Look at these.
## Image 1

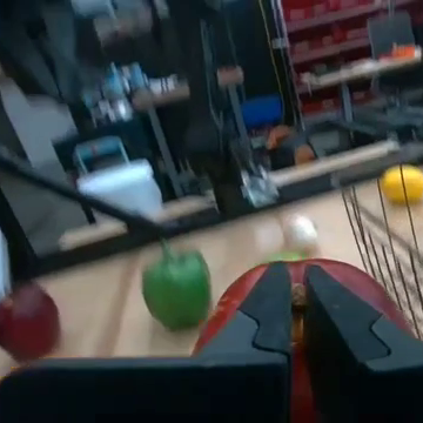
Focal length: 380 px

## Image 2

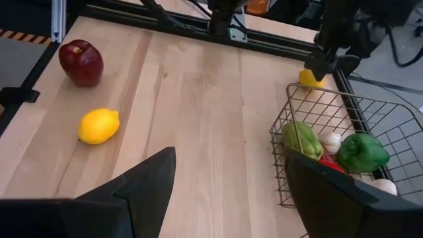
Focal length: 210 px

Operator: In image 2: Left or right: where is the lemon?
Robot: Left
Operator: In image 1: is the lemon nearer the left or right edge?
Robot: Right
